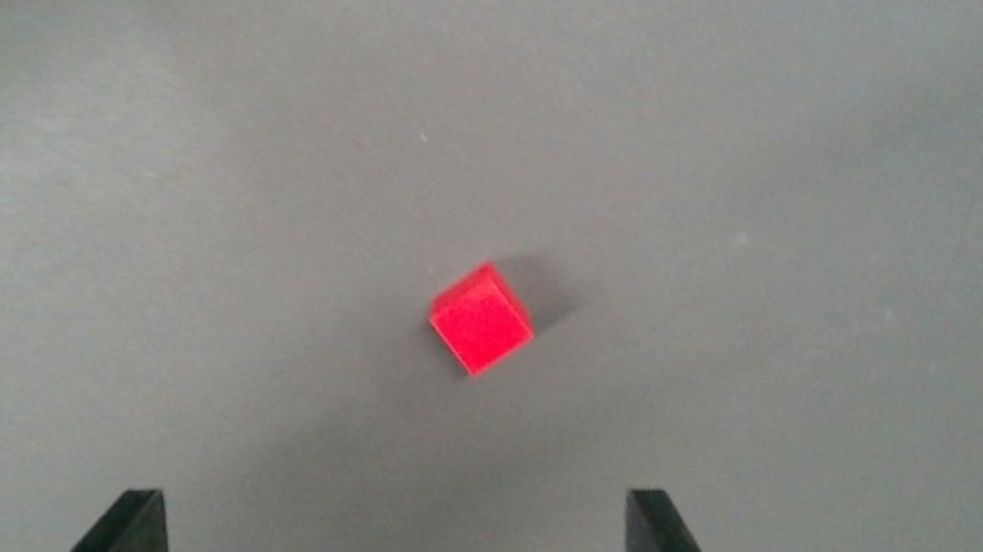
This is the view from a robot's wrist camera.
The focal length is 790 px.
Determine whether the red cube at (479, 317) is wider than 0.02 m. yes
